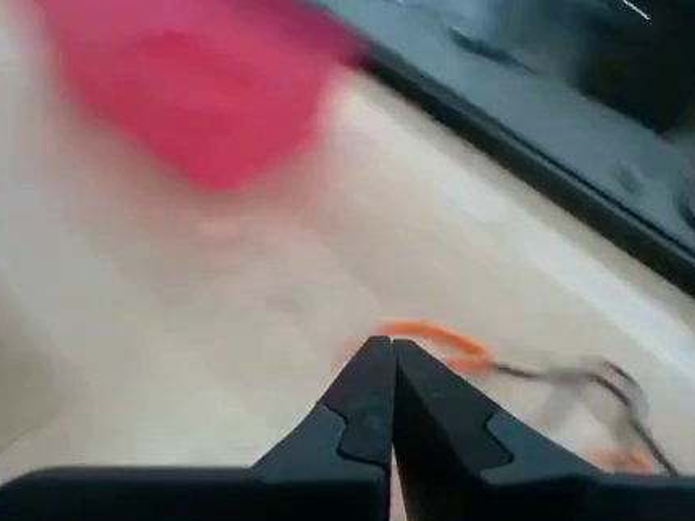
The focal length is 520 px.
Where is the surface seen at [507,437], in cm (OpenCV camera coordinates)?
(2.0, 2.2, 6.5)

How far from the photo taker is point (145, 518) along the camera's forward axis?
0.035m

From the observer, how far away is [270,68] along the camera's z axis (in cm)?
38.0

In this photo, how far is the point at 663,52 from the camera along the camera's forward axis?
1.670 m

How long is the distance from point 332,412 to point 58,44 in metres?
0.321

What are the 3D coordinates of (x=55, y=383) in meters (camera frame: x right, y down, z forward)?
(-0.127, 0.053, 0.226)

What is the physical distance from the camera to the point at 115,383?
231mm

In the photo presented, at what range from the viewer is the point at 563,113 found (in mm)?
1670

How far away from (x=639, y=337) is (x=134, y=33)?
0.408m

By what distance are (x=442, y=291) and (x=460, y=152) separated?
13.1cm

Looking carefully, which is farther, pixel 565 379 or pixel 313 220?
pixel 313 220

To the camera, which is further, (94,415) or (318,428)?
(94,415)

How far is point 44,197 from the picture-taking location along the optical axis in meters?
0.290

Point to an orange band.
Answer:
(441,336)

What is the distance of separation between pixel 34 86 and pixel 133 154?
0.095 metres

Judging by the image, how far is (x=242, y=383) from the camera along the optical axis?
24.1 centimetres

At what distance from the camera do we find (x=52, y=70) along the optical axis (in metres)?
0.362

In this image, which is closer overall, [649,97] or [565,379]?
[565,379]
